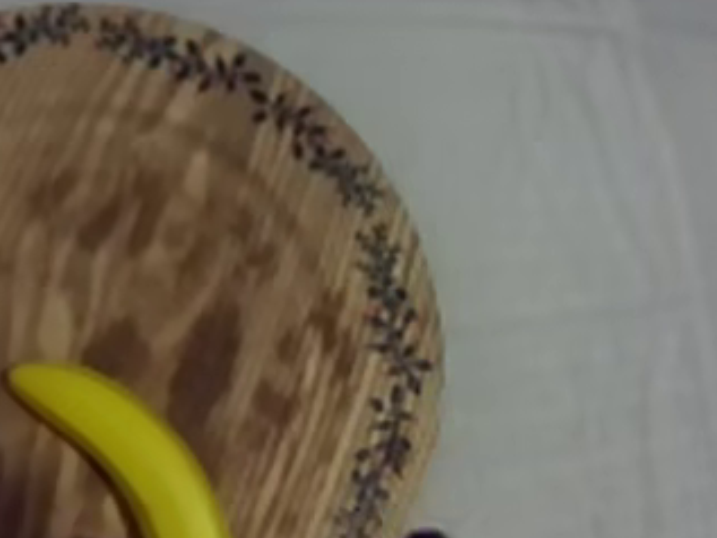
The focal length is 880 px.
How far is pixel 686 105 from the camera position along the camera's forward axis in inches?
20.42

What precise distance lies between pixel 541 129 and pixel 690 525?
23.2 centimetres

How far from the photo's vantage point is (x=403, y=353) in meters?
0.399

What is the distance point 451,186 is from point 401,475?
15.0 centimetres

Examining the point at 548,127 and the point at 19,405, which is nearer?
the point at 19,405

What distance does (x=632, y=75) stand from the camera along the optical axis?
1.665 feet

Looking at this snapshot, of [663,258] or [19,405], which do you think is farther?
[663,258]

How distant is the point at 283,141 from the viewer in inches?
16.24

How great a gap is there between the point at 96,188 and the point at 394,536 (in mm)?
205

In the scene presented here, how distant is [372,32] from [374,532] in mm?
256

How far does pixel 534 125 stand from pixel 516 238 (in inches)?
2.73

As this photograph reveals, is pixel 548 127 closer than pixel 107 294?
No

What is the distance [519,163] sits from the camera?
1.516 feet

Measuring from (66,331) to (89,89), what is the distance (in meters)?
0.116

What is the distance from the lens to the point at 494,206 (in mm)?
450

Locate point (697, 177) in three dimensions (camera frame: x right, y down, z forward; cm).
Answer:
(20.9, -5.6, 50.7)

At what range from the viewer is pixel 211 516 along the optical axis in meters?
0.342

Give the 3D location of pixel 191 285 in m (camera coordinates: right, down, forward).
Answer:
(-0.074, 0.008, 0.385)

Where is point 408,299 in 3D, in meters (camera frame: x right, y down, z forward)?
(0.023, 0.014, 0.407)

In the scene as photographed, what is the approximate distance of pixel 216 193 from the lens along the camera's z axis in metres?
0.399

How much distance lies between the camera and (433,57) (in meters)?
0.465
